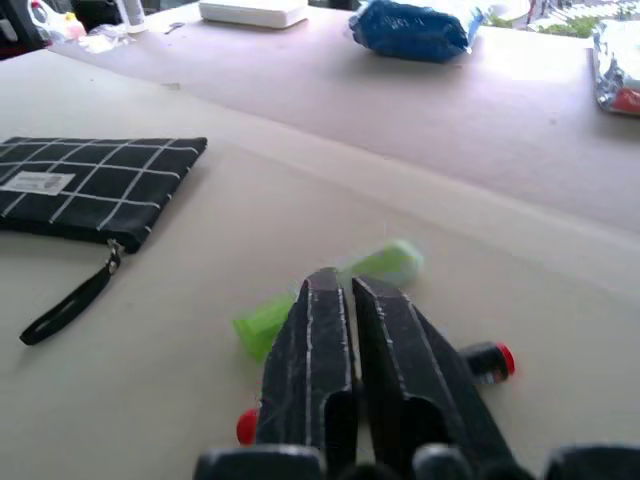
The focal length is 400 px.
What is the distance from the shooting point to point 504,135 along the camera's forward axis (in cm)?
32.6

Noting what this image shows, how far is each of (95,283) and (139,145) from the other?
0.14 m

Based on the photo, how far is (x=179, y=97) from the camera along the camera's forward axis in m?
0.44

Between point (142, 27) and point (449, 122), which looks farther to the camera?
point (142, 27)

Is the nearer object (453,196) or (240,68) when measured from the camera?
(453,196)

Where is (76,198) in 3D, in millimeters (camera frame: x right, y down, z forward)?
(-169, -30, 275)

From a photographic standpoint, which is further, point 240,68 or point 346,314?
point 240,68

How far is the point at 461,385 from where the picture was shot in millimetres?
61

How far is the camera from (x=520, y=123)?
1.113ft

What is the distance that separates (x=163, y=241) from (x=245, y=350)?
0.343 ft

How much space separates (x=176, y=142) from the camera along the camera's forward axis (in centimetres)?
32.0

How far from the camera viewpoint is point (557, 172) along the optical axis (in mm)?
282

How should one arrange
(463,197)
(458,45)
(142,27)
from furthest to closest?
1. (142,27)
2. (458,45)
3. (463,197)

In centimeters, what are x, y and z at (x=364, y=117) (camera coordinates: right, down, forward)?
(4.6, -11.5, 36.7)

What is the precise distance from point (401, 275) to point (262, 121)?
0.23m

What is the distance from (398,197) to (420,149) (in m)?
0.07

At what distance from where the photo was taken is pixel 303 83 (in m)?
0.44

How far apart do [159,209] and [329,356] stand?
23.5cm

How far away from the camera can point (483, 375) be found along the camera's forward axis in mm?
165

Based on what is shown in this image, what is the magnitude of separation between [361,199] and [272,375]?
0.22 m

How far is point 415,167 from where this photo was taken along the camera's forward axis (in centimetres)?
29.8

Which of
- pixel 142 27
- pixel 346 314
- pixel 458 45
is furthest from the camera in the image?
pixel 142 27

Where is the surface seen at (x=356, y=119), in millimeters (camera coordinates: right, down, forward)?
(38, -112, 365)
